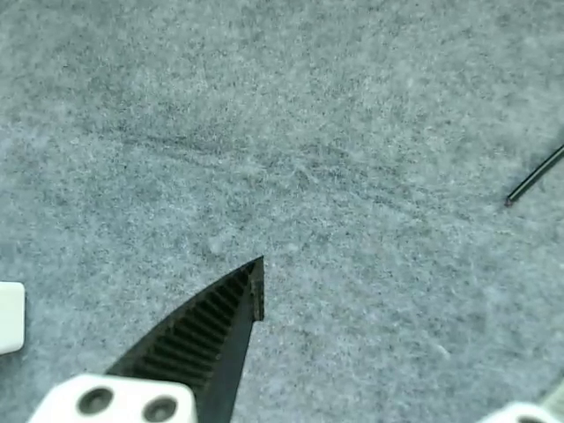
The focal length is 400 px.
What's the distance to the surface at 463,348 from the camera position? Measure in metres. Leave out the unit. 0.158
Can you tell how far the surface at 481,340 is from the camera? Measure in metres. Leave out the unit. 0.158
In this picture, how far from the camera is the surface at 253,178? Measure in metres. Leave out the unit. 0.174
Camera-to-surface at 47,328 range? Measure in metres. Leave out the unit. 0.174
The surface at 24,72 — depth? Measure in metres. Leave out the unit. 0.189
